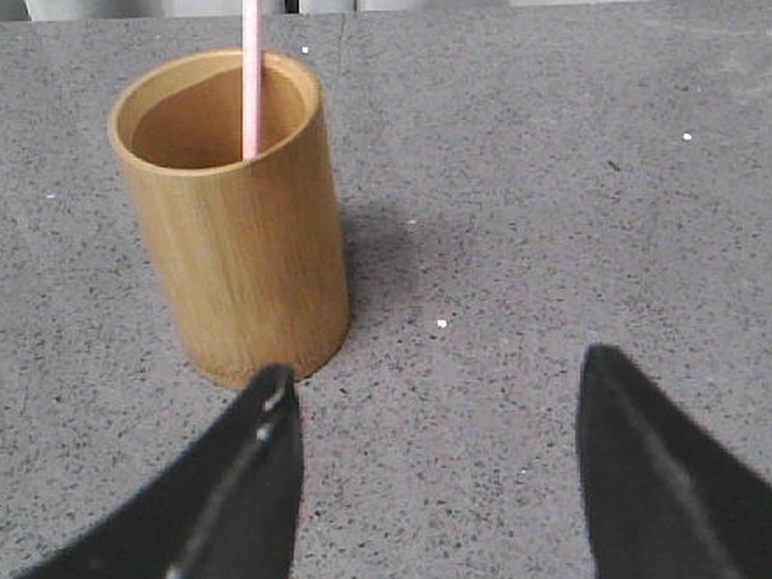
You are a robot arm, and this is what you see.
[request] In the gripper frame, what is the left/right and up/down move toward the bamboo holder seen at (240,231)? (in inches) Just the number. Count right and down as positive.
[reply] (-3.0, 2.2)
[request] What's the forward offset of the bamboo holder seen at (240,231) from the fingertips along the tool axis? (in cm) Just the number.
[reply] 19.3
